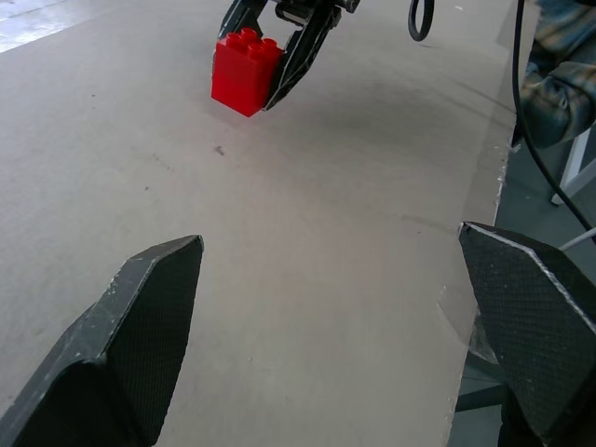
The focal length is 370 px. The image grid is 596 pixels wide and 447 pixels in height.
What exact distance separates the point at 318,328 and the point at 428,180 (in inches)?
5.31

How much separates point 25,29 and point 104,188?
17.6 cm

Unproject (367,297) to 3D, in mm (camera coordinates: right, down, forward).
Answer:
(33, 35, 175)

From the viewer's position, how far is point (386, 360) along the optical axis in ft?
0.512

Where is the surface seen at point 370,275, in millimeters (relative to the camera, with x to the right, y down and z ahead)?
(36, 25, 183)

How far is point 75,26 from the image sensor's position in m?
0.280

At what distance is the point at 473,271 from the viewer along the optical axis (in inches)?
3.68

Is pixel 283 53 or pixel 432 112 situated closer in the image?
pixel 283 53

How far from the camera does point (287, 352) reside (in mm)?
151

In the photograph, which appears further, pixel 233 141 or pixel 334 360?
pixel 233 141

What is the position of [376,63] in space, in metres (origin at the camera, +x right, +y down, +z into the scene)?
(0.071, -0.146, 0.331)

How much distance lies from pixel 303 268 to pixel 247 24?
0.169 metres

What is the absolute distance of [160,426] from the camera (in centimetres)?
6.9

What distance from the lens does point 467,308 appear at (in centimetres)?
18.0

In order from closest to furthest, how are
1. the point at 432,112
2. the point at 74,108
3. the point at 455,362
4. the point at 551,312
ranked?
1. the point at 551,312
2. the point at 455,362
3. the point at 74,108
4. the point at 432,112

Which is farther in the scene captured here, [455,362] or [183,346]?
[455,362]

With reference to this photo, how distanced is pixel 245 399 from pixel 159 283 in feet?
0.277

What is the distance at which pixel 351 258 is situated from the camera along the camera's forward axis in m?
0.188

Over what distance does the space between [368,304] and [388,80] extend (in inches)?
8.71

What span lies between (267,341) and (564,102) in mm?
953

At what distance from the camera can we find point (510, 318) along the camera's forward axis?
0.077 metres

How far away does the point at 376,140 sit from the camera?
0.842 feet

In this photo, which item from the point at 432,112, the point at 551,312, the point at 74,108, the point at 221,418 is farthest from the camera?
the point at 432,112
